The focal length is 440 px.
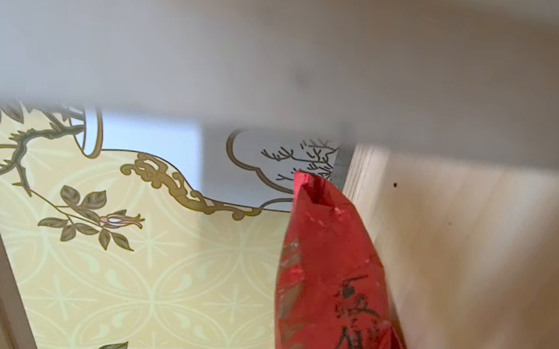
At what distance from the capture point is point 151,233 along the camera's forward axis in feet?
1.508

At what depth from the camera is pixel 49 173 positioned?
41.4 centimetres

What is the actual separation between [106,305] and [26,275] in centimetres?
8.4

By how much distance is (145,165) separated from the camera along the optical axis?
41.2cm

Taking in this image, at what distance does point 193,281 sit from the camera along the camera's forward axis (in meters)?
0.502

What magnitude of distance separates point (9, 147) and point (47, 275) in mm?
151

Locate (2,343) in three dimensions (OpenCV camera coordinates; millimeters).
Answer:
(-165, 97, 274)

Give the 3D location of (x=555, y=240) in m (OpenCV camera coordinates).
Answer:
(0.070, 0.016, 0.103)

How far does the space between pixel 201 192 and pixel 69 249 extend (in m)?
0.152

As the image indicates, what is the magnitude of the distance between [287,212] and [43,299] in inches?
11.47

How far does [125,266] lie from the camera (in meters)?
0.483

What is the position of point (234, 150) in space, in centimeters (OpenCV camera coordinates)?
(-3.7, -1.7, 40.8)

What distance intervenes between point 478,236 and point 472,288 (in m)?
0.016

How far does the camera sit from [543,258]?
10.7cm

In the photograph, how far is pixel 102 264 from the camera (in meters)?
0.479

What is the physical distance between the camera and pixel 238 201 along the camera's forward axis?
0.442m

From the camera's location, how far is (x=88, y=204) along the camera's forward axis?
0.434 meters
